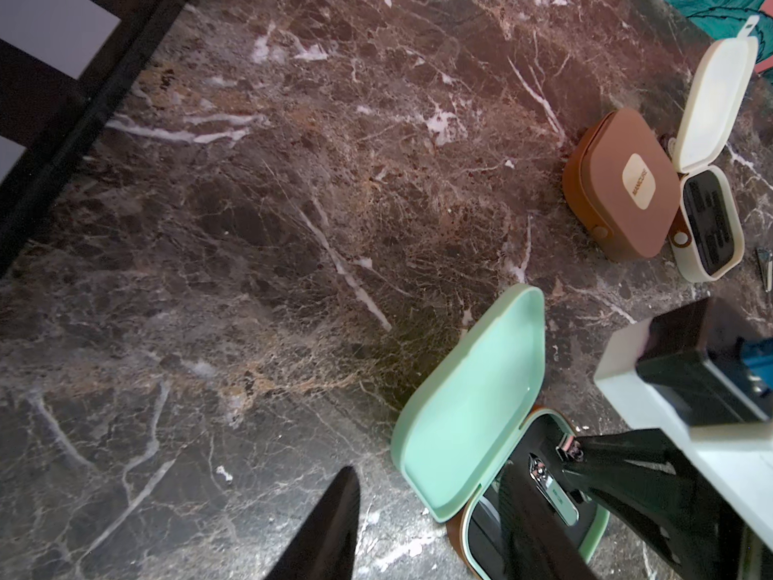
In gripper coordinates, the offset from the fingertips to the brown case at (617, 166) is 161 mm to the right, 49 mm up and 235 mm forward.
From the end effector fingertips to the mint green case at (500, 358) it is 87 mm.
